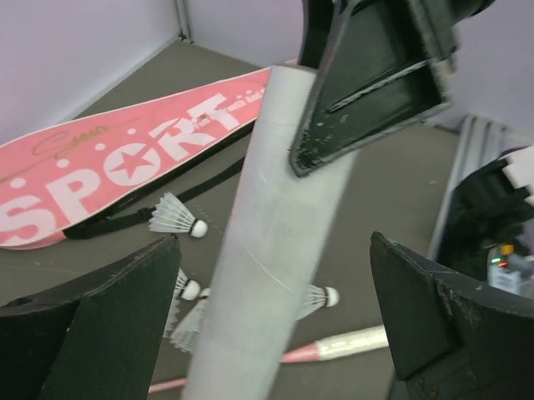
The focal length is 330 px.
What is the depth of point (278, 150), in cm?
17.6
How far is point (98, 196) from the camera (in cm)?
52.2
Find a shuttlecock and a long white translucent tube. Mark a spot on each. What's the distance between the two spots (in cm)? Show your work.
Shuttlecock: pixel (171, 217), depth: about 48.3 cm
Long white translucent tube: pixel (282, 216), depth: about 18.3 cm
Gap in the image plane: about 15.5 cm
Depth gap = 48.3 - 18.3 = 30.0 cm
Straight-line distance = sqrt(gap in the image plane^2 + depth gap^2) = sqrt(15.5^2 + 30.0^2) = 33.8 cm
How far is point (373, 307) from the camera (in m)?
0.454
